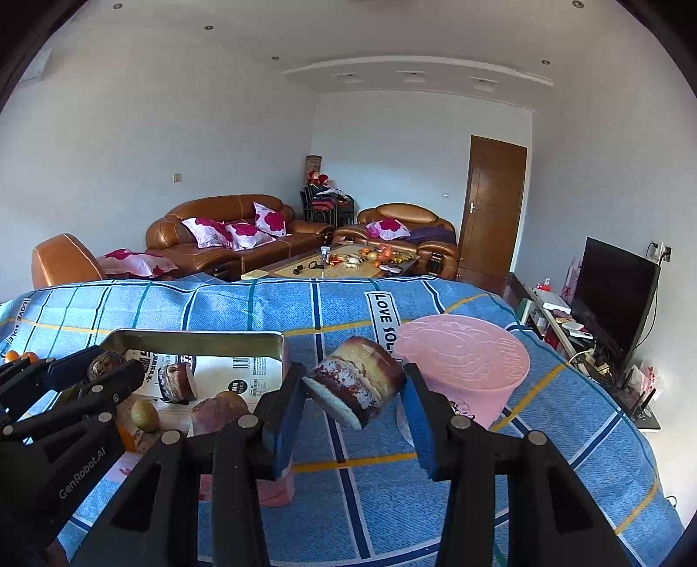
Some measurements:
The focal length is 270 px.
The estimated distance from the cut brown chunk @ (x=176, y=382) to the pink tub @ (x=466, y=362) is 0.7 ft.
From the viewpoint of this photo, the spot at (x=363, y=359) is 0.3 ft away.
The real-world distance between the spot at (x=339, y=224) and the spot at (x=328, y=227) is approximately 1.4 ft.
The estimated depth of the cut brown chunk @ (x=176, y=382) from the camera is 0.6 ft.
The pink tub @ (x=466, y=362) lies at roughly 0.5 ft from the camera.
